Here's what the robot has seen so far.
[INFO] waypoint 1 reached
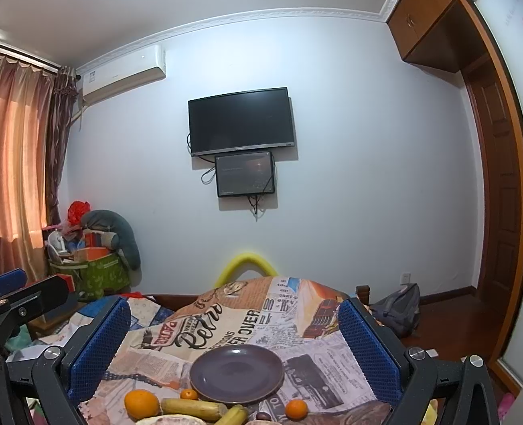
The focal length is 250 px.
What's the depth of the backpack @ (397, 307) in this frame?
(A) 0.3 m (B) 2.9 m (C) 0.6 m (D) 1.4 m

D

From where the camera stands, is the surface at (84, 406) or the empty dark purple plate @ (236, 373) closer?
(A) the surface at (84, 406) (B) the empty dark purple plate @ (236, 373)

A

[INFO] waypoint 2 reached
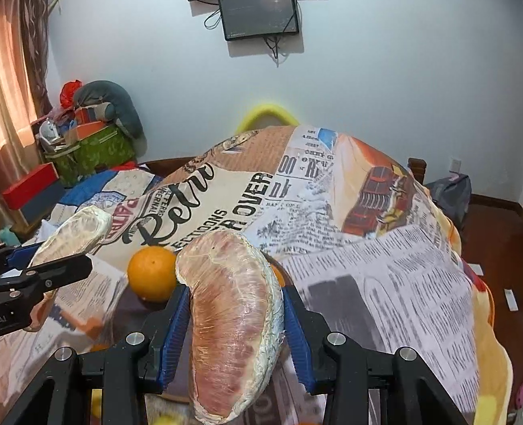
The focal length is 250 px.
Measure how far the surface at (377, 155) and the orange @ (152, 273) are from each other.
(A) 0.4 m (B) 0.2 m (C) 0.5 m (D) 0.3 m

C

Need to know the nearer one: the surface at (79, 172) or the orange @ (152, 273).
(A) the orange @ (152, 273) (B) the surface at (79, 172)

A

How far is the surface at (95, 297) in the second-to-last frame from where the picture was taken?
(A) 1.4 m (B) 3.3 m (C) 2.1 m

A

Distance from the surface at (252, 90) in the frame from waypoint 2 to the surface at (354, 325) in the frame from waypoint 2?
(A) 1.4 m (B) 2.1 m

A

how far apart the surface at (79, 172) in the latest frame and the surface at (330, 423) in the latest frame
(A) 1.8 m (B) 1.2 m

A

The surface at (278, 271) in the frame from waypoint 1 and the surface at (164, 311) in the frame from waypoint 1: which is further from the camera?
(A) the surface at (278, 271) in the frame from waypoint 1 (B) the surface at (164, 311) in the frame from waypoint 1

A

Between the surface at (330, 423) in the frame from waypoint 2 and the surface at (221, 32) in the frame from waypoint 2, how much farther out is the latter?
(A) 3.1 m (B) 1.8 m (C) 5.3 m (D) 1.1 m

D

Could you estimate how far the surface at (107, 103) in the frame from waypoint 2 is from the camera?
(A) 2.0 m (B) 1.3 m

B

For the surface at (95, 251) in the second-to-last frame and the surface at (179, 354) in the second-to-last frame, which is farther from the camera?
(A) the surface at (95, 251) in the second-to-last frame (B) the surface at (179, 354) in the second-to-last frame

A

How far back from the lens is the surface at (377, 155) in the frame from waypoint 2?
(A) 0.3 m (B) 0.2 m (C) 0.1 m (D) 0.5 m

D

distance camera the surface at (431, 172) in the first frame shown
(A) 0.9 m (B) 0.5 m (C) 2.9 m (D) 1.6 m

D

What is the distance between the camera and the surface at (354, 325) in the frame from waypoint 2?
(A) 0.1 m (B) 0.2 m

B

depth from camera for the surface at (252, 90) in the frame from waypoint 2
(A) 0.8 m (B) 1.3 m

B

